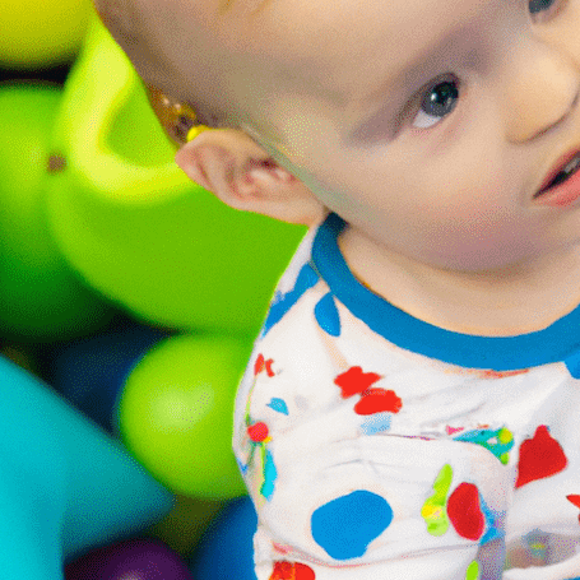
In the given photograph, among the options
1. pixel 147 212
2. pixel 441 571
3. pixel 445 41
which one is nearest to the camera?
pixel 445 41

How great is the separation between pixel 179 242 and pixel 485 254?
0.32 m

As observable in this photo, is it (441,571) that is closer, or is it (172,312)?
(441,571)

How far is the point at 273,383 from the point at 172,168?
0.22 meters

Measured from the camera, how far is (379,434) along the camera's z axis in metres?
0.63

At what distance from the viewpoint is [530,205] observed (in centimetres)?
55

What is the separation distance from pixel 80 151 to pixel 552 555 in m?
0.38

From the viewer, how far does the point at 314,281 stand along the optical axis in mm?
681

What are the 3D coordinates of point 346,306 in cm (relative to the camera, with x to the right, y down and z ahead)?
(3, 1, 65)

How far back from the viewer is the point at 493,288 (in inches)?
24.9

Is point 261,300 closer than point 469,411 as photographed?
No

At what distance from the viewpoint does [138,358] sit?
3.36 feet

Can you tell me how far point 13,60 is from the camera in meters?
1.03

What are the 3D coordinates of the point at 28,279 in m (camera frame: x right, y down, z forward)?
(-0.18, -0.01, 1.00)

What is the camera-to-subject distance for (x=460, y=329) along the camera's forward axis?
0.64m

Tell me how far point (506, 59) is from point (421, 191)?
61mm

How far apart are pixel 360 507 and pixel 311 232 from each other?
142 mm

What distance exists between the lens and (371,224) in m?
0.57

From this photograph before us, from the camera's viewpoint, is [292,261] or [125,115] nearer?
[292,261]

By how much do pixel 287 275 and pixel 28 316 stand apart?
1.16 feet

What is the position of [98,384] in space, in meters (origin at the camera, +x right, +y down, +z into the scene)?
(-0.14, 0.07, 1.04)

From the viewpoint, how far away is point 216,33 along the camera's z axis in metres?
0.52

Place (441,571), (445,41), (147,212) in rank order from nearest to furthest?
(445,41), (441,571), (147,212)
